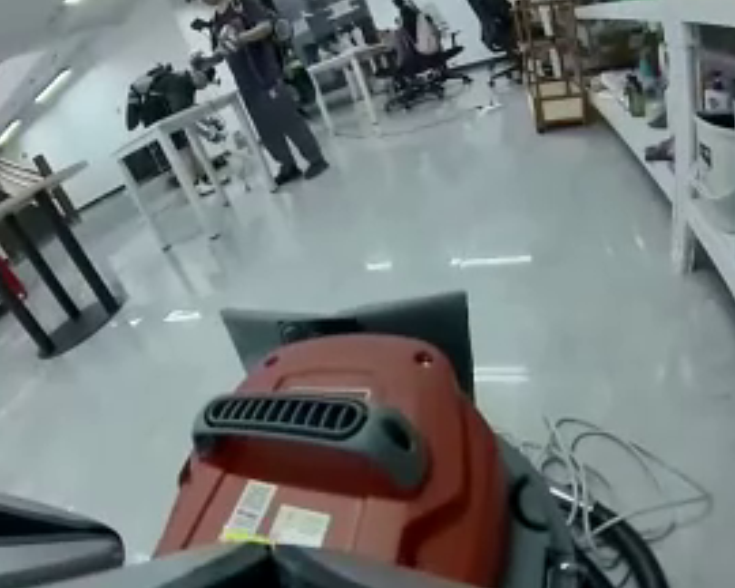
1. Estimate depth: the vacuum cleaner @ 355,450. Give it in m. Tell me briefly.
The depth is 0.19 m.
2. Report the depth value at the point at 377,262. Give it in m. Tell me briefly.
Depth: 1.43 m.
